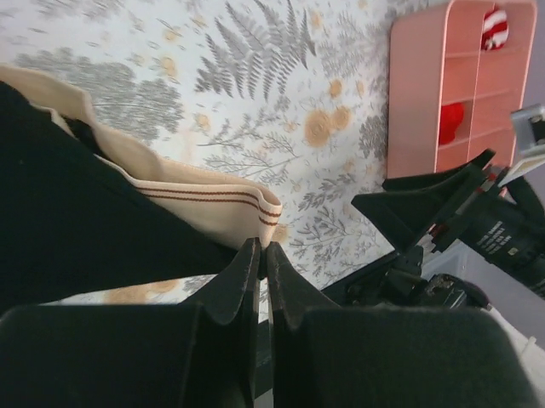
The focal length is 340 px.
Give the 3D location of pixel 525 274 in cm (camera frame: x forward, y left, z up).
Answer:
(29.2, -23.0, -5.9)

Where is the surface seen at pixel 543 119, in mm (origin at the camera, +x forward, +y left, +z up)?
(265, -223, 71)

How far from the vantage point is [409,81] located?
0.431 m

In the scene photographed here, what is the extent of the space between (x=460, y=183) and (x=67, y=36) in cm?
33.6

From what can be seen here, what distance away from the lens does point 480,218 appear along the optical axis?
0.301 m

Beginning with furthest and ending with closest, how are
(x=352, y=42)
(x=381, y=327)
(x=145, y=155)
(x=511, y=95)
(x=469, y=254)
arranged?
(x=469, y=254), (x=511, y=95), (x=352, y=42), (x=145, y=155), (x=381, y=327)

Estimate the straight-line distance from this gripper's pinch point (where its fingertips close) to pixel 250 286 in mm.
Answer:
56

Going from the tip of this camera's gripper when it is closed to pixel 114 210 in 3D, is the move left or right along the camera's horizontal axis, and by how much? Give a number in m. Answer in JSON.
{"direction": "left", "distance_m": 0.077}

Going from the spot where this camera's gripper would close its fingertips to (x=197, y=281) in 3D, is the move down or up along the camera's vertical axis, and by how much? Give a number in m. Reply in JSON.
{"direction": "down", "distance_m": 0.065}

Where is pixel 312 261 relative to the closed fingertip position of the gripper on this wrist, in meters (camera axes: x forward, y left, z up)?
(0.319, -0.066, -0.058)

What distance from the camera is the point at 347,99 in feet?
1.408

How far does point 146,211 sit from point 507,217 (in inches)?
11.96

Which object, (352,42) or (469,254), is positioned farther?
(469,254)

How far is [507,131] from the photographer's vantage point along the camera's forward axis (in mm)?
540

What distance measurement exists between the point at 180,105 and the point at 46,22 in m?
0.116

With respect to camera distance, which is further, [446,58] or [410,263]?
[410,263]

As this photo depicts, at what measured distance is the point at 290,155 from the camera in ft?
1.316

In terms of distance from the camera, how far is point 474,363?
0.099ft

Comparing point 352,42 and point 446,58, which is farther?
point 446,58

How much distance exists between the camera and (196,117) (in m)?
0.325

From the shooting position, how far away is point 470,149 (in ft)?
1.716

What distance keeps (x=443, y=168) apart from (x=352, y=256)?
19.3 centimetres

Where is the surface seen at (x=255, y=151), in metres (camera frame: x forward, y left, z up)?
(0.373, 0.011, 0.062)

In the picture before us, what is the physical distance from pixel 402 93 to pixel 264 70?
20.7cm

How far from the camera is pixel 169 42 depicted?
29.5 centimetres

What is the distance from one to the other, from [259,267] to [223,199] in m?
0.057

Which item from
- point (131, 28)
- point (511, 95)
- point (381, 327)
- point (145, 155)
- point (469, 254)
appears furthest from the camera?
point (469, 254)
